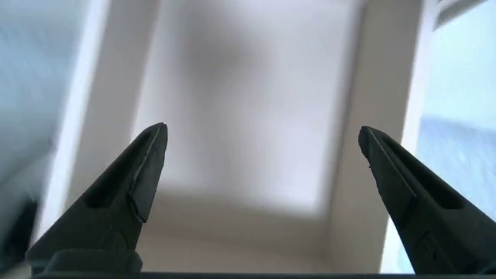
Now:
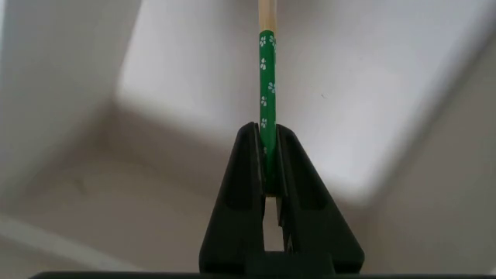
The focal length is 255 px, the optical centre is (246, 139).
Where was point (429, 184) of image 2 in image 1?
[350, 184]
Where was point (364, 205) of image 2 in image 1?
[324, 220]
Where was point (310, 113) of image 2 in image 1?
[263, 162]
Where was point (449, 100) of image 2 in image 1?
[344, 131]
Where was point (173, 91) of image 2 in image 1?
[165, 171]
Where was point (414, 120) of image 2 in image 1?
[331, 150]
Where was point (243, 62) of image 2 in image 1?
[210, 140]
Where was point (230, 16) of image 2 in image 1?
[196, 114]
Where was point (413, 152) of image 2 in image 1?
[337, 170]
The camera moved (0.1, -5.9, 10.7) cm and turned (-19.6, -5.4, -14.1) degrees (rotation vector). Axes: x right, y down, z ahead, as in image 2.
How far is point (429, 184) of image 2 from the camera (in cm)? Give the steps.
Same point in image 1: (350, 184)
Lens distortion: small
Without the rotation = (350, 184) rotated by (19.6, 5.4, 14.1) degrees = (373, 125)
Shift in y = 125 - 184 = -59 px
Pixels from centre = 125 - 139 = -14 px
Depth = (focal length * move down - pixels from centre * move ahead) / shift = (255 * (-5.9) - (-14) * 10.7) / (-59) = (-1504.5 - (-149.8)) / (-59) = -1354.7 / (-59) = 23.0 cm
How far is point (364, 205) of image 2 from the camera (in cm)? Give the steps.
Same point in image 1: (324, 220)
Lens distortion: small
Without the rotation = (324, 220) rotated by (19.6, 5.4, 14.1) degrees = (334, 151)
Shift in y = 151 - 205 = -54 px
Pixels from centre = 151 - 139 = 12 px
Depth = (focal length * move down - pixels from centre * move ahead) / shift = (255 * (-5.9) - 12 * 10.7) / (-54) = (-1504.5 - 128.4) / (-54) = -1632.9 / (-54) = 30.2 cm
